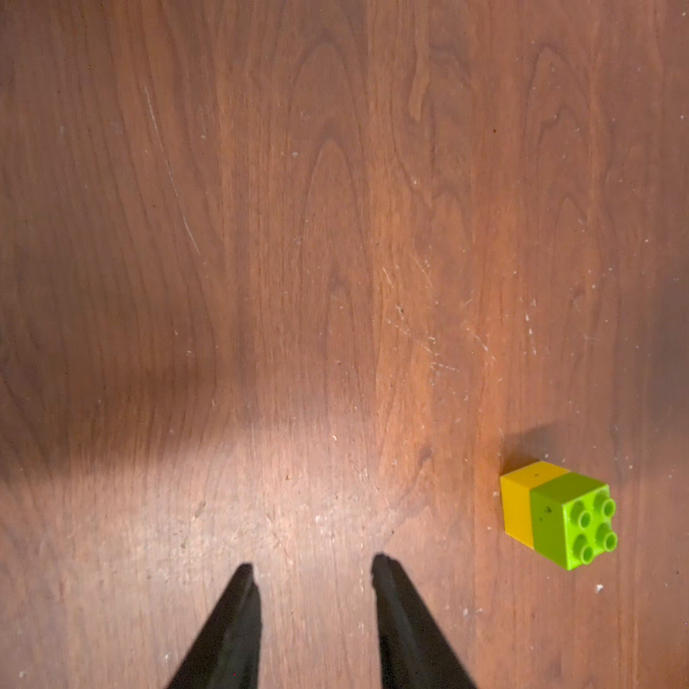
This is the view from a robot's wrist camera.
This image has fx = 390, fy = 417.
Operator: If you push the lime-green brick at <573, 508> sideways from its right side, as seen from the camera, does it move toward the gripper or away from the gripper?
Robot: Toward the gripper.
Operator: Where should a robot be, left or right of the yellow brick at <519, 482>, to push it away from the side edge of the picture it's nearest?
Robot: Right.
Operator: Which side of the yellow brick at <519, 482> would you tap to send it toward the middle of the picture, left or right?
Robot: Right.
